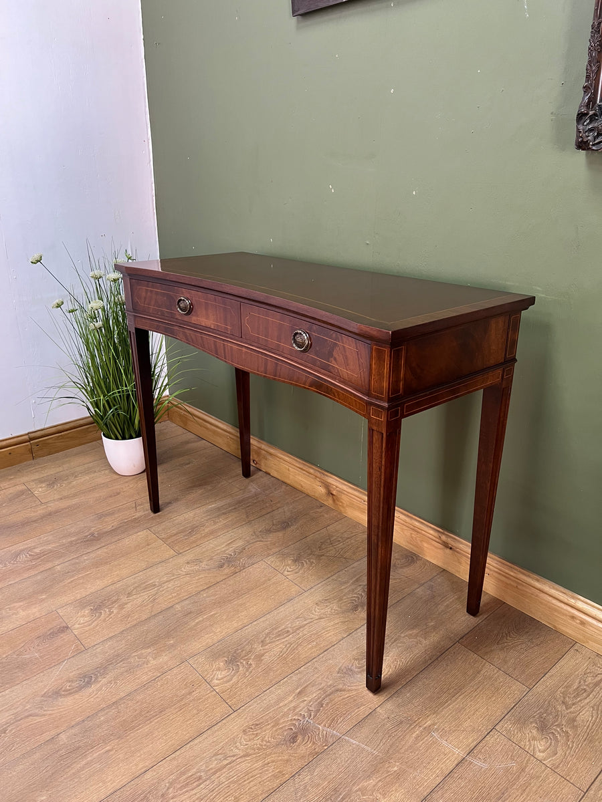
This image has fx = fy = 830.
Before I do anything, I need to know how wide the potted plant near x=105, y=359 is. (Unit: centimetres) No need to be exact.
36 centimetres
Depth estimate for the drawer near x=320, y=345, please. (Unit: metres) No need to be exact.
1.76 metres
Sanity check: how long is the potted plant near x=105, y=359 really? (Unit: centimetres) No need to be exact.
78 centimetres
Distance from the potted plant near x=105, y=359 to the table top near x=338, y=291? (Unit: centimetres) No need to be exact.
111 centimetres
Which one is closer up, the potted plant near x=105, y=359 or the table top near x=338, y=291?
The table top
